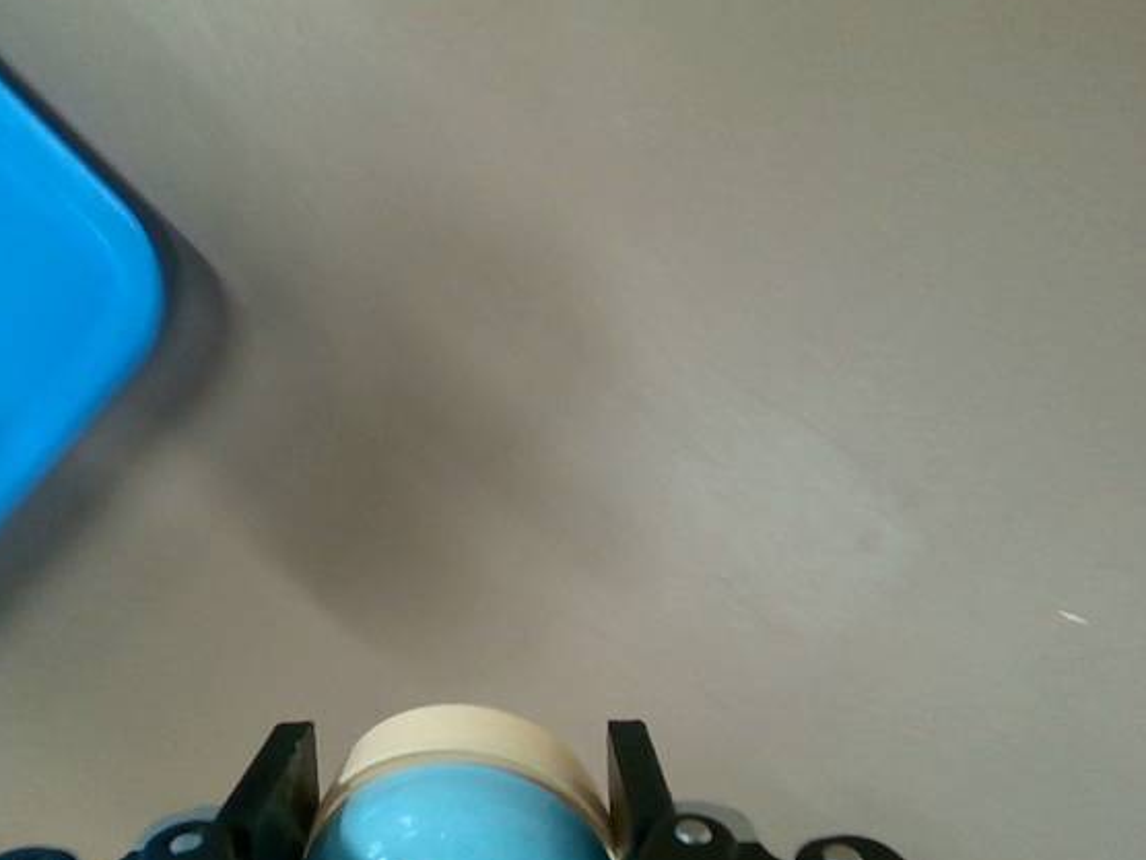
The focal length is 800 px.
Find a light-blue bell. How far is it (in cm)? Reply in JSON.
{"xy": [448, 852], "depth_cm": 12.2}
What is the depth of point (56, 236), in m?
0.288
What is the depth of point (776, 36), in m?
0.267
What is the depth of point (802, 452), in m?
0.286
